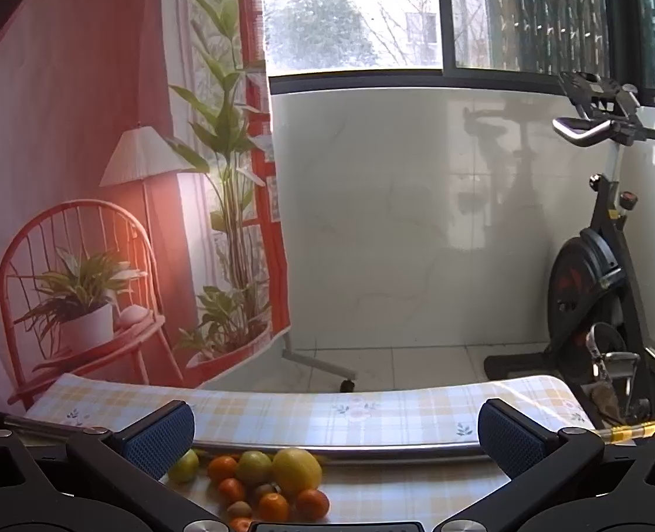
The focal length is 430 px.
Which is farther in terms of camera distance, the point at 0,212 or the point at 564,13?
the point at 564,13

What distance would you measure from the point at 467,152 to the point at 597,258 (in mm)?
580

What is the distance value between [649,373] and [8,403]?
144.3 cm

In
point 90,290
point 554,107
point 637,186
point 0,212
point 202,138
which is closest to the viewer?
point 0,212

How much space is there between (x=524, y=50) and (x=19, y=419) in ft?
6.183

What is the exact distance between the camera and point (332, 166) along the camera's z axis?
147.6 centimetres

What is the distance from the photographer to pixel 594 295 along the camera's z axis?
3.445ft

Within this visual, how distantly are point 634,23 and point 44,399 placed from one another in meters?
2.180

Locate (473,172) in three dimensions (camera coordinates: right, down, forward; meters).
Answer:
(0.504, -0.332, 1.446)

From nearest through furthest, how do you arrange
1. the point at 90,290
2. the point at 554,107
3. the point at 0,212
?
1. the point at 0,212
2. the point at 90,290
3. the point at 554,107

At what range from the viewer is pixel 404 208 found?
151.0 cm

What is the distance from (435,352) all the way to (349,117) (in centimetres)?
93.0

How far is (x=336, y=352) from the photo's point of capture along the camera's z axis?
167.0 centimetres

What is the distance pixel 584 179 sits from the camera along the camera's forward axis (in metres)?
1.392

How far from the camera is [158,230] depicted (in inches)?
40.10

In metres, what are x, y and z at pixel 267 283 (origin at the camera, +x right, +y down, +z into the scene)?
(-0.189, 0.055, 1.381)

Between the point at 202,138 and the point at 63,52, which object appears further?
the point at 202,138

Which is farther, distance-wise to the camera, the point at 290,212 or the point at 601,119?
the point at 290,212

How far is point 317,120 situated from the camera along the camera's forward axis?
1429 mm

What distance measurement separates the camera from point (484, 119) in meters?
1.380

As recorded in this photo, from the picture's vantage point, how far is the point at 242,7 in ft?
3.643

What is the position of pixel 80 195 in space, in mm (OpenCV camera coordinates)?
(-529, -160, 827)

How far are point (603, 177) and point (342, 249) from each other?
0.915 m
